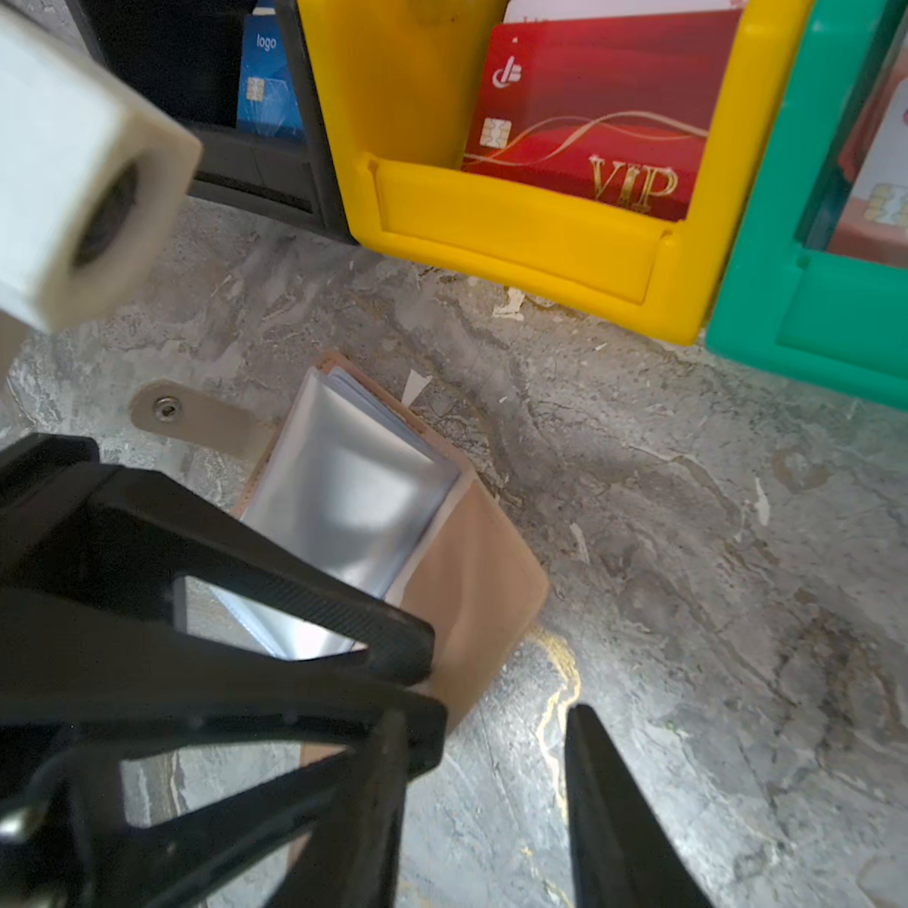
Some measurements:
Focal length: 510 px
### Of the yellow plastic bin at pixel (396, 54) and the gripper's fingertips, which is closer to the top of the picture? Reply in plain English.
The yellow plastic bin at pixel (396, 54) is nearer the top of the picture than the gripper's fingertips.

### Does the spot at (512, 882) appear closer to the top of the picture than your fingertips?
Nope.

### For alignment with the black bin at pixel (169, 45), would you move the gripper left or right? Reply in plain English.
In this image, the black bin at pixel (169, 45) sits on the gripper's left.

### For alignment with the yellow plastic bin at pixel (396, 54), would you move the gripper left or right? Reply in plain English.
In this image, the yellow plastic bin at pixel (396, 54) sits on the gripper's left.

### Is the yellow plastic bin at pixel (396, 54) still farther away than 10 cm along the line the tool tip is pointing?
yep

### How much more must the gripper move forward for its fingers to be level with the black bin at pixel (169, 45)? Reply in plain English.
Along the gripper's pointing direction, the black bin at pixel (169, 45) lies ahead of the fingertips by 195 mm.

